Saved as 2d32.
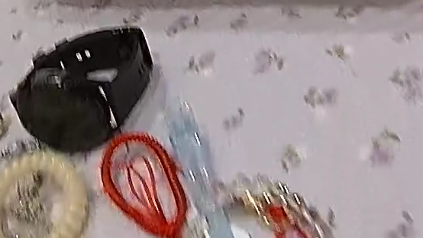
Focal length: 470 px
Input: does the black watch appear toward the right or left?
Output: left
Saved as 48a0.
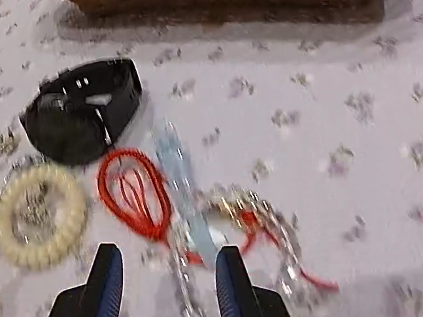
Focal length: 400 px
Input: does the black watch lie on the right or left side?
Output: left
